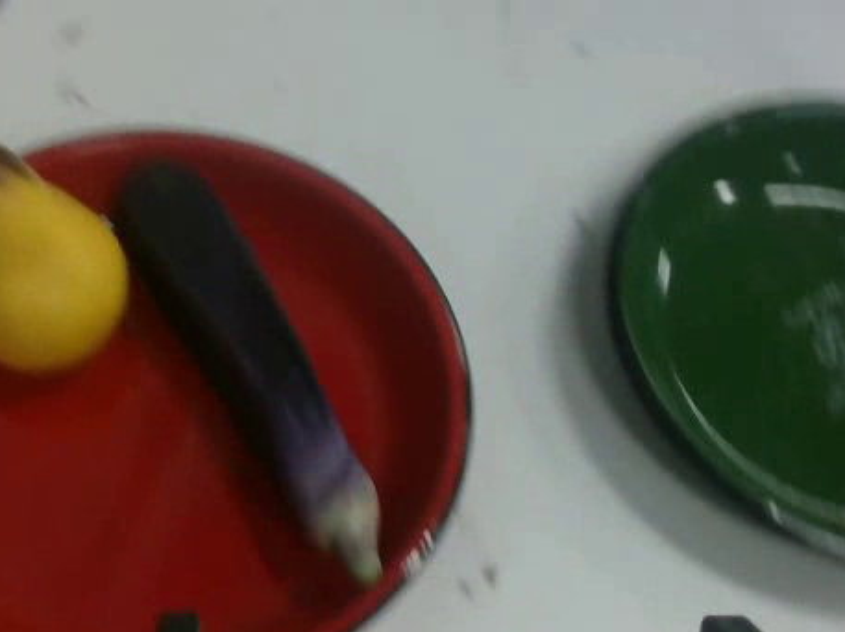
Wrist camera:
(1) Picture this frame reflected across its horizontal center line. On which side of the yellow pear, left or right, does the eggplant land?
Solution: right
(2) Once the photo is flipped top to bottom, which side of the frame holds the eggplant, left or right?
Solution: left
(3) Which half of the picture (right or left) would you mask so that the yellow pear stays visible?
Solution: right
